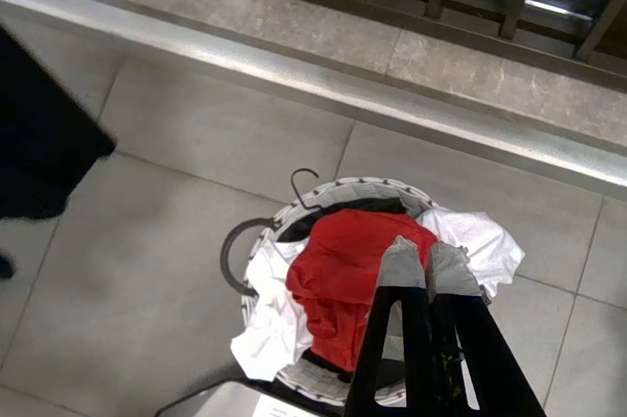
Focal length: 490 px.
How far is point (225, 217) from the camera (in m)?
1.141
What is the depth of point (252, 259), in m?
0.784
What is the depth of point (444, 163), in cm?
112.8
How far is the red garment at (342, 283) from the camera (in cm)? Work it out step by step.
Physical span ≈ 21.2 cm
Edge pixels: (309, 331), (392, 214)
Apparent span = √((392 − 309)² + (331 − 214)²) = 143 px
Distance from the camera = focal length × physical span ÷ apparent span = 490 × 21.2 ÷ 143 = 72.6 cm
